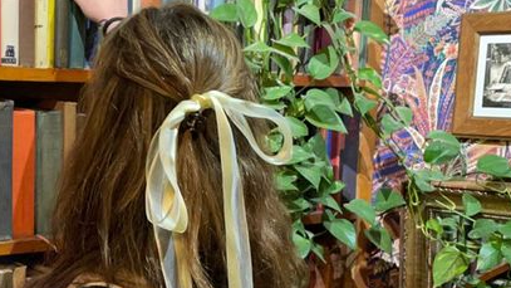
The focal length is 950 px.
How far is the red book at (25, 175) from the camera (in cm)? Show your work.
Edges: (24, 109), (24, 239)
True size ~ 23.2 cm
Apparent size = 239 - 109 = 130 px
Depth = focal length * true size / apparent size = 950 * 23.2 / 130 = 169.5 cm
